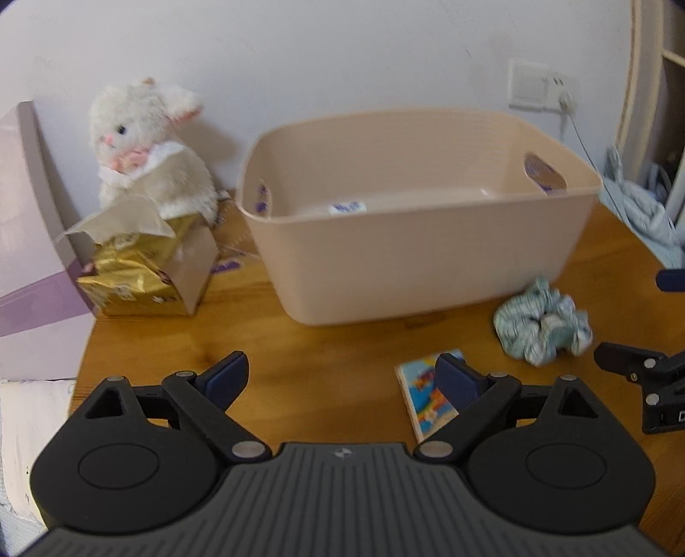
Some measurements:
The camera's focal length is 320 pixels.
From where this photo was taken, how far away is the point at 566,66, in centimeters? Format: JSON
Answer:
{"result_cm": 39}
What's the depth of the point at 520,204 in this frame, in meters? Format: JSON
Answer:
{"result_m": 0.18}
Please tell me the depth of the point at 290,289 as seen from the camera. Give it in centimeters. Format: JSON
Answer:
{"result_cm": 23}
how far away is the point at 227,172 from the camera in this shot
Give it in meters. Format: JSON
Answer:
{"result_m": 0.46}
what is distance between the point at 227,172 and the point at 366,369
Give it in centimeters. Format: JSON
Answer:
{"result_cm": 38}
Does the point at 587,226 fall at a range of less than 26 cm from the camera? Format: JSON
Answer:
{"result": false}
